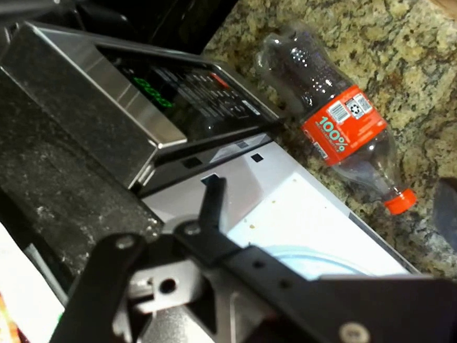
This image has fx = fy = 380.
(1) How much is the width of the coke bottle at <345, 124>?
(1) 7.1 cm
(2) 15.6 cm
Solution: 1
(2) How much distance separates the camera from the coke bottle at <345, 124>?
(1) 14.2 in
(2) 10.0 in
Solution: 1
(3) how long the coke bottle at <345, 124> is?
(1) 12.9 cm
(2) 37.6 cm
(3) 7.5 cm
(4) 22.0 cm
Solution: 4
